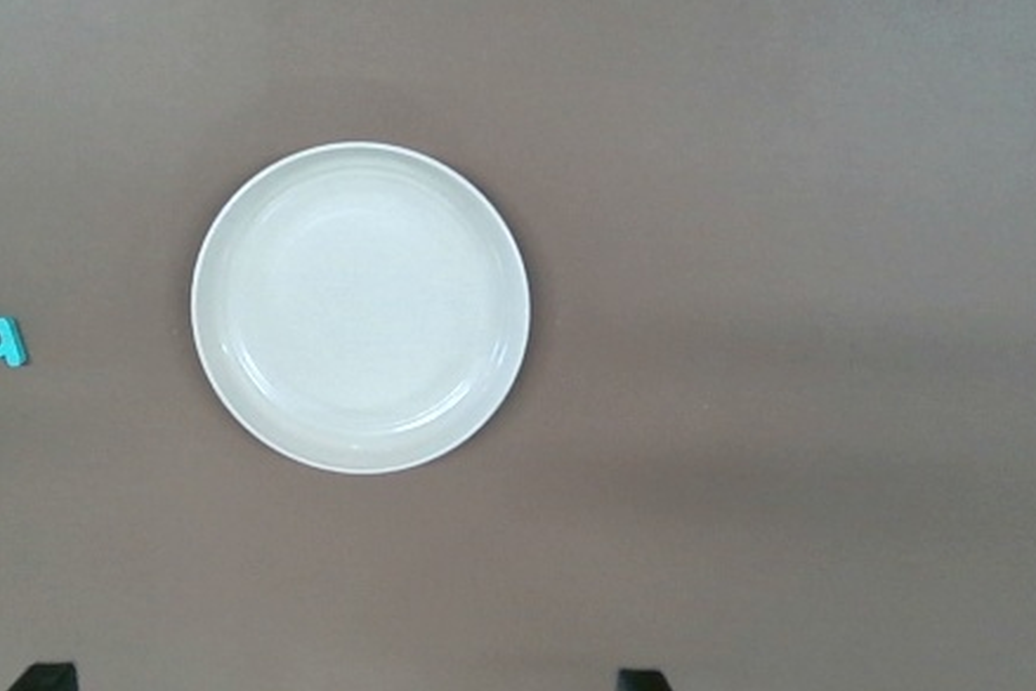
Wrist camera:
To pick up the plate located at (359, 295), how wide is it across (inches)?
7.8 in.
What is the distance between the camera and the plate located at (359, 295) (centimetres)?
55.3 cm.
